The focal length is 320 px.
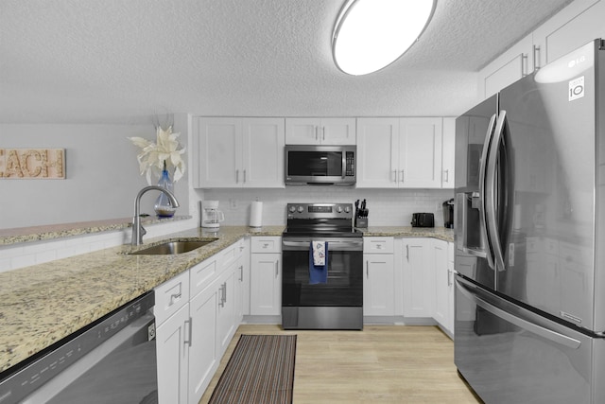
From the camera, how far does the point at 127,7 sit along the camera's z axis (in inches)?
60.1

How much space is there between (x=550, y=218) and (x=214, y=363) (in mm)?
1989

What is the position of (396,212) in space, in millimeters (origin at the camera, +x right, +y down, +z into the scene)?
(1115, 123, 3803)

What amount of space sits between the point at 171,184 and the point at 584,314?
3.07 meters

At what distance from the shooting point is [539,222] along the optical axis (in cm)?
131

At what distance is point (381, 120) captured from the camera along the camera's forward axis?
3471 mm

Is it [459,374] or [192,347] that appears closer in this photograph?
[192,347]

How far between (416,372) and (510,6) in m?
2.25

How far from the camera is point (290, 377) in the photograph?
2.16 meters

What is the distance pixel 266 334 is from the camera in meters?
2.90

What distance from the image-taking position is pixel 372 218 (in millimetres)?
3807

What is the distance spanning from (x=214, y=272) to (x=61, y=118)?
3.15 metres

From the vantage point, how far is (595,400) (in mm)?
1124

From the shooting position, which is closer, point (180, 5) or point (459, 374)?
point (180, 5)

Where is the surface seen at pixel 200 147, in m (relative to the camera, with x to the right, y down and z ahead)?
(-1.10, -0.59, 3.46)

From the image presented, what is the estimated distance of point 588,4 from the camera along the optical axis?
1.37 m

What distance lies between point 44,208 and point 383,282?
418 centimetres

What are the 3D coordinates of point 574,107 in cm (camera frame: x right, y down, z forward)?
(98, -34, 116)

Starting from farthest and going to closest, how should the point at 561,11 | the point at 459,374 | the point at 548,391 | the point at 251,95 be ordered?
the point at 251,95 > the point at 459,374 > the point at 561,11 > the point at 548,391

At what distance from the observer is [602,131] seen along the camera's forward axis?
1085 mm

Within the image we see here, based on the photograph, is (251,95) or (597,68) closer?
(597,68)

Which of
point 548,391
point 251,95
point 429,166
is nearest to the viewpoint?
point 548,391

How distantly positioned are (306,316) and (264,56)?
2.24 meters
